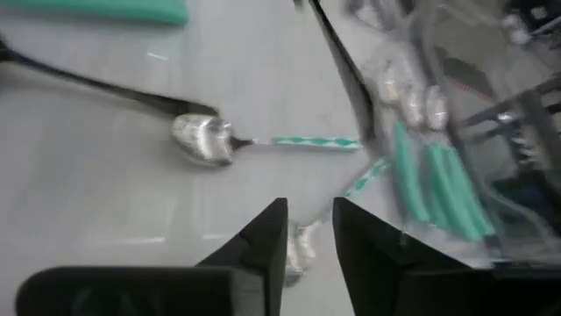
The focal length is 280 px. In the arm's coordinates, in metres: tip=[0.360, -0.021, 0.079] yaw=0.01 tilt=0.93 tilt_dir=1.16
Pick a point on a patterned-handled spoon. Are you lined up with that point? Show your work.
Patterned-handled spoon: at (262, 143)
Where the gripper would land, going straight down: (231, 243)
Offset right in the image ≈ 0.017 m
Offset up in the image ≈ 0.075 m
Image right, in the arm's axes = (cos(yaw), sin(yaw)) = (cos(0.01), sin(0.01)) = (1.000, 0.010)
Image up, in the arm's axes = (-sin(yaw), cos(yaw)) = (-0.010, 1.000)
Move = offset right × image right + offset up × image up = 0.017 × (1.000, 0.010) + 0.075 × (-0.010, 1.000) = (0.016, 0.075) m
Target = tip + move = (0.360, -0.021) + (0.016, 0.075) = (0.376, 0.054) m
Distance to move = √(0.016² + 0.075²) = 0.077 m
Lined up (within 0.02 m)? 0.077 ≥ 0.02, so no
